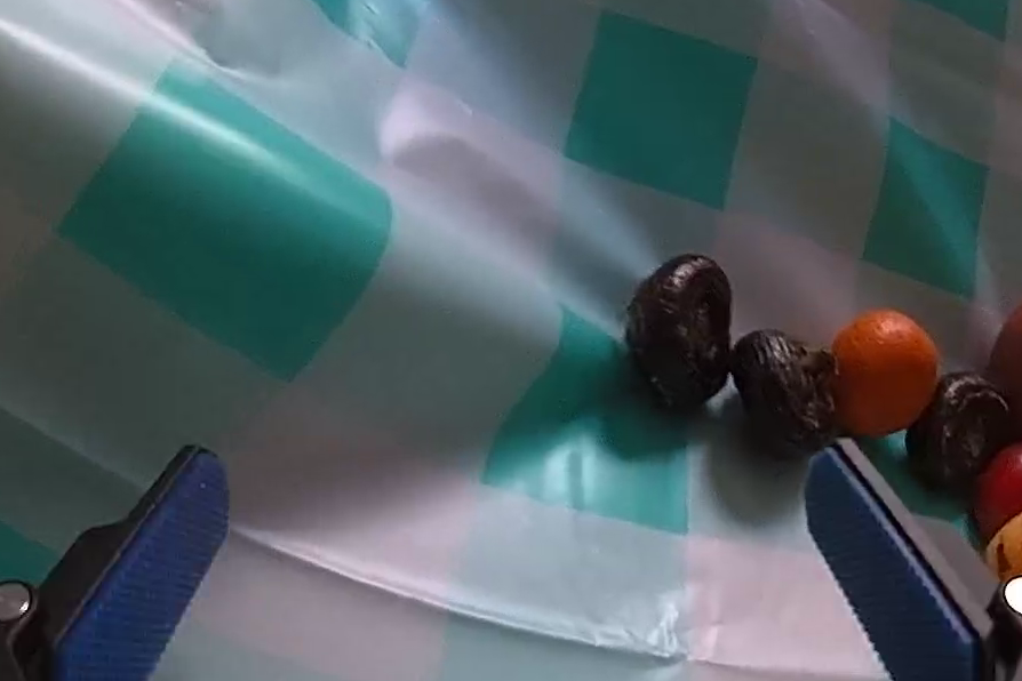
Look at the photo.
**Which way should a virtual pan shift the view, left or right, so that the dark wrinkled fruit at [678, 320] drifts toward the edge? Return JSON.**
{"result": "left"}

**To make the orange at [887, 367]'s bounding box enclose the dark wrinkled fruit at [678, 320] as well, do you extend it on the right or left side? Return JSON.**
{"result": "left"}

